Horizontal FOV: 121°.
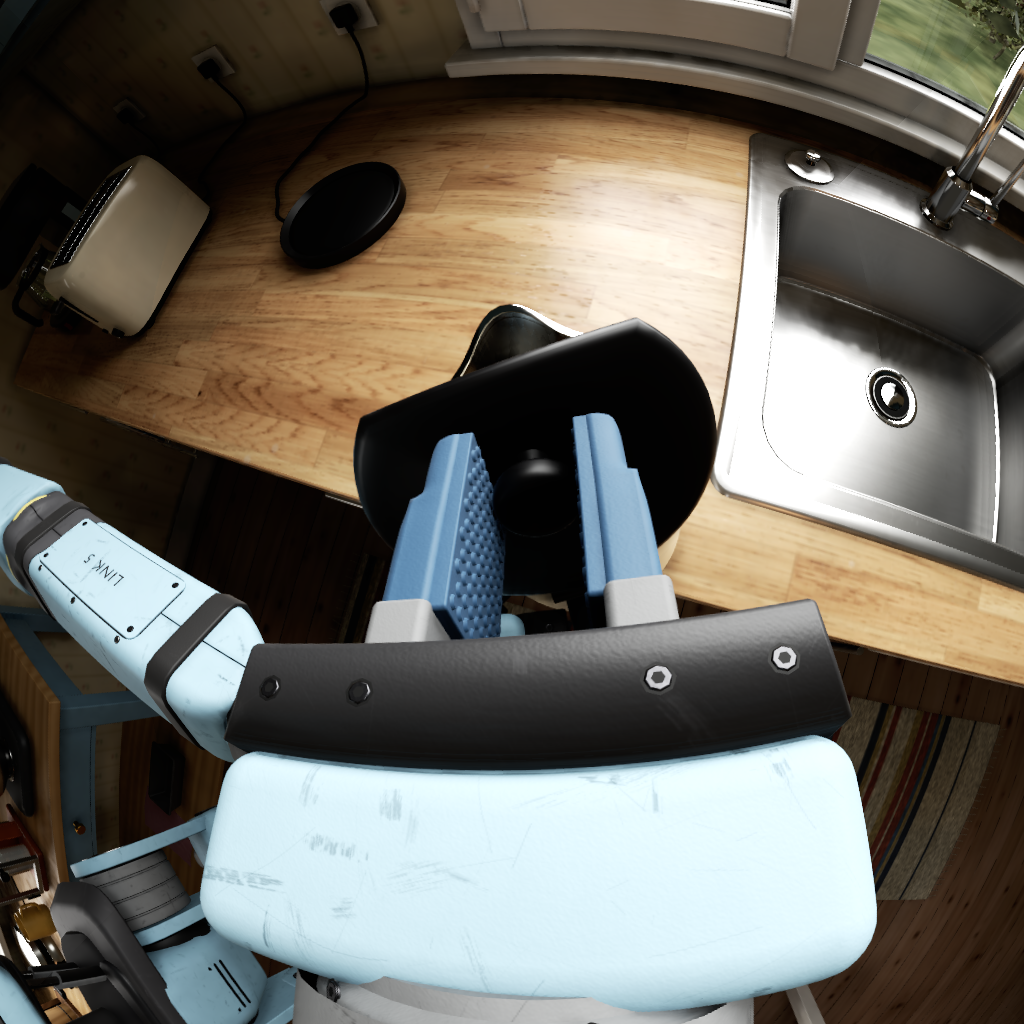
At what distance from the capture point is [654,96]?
1.599ft

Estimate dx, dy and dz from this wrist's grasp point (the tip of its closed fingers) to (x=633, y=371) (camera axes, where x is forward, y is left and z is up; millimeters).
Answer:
(-9, -26, 28)

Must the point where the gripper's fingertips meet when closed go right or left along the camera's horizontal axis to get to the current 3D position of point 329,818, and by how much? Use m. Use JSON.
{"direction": "left", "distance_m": 0.031}

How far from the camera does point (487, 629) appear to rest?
11.0cm

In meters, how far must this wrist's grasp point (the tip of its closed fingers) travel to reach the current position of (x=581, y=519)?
0.033

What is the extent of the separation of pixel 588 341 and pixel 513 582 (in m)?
0.094

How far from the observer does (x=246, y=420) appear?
1.641 ft

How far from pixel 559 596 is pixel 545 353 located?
0.105 m

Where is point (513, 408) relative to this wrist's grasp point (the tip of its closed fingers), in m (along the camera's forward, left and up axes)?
(-0.004, 0.006, 0.019)

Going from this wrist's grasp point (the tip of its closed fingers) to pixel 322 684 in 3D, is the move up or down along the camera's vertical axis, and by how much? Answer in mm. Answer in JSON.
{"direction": "down", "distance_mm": 36}

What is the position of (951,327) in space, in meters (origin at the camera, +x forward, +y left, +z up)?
(0.472, -0.655, 0.275)

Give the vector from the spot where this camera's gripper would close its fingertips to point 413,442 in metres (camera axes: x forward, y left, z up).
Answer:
(0.001, 0.034, 0.010)

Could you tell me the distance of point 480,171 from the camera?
1.650ft

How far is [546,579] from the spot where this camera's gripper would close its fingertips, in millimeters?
59

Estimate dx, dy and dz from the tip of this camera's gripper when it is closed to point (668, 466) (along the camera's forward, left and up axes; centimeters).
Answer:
(1.4, -4.2, 0.5)

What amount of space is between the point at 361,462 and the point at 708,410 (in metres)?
0.105

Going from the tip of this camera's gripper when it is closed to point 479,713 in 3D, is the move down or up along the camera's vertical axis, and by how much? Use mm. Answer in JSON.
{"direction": "down", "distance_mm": 36}

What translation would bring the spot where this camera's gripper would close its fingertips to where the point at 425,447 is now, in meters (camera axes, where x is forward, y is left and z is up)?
(0.002, 0.031, 0.009)

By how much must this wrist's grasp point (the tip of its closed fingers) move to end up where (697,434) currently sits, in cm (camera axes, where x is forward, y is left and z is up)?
(0.8, -5.0, 1.5)

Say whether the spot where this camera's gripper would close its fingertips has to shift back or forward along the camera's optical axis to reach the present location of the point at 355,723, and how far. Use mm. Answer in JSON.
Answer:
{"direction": "back", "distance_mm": 68}
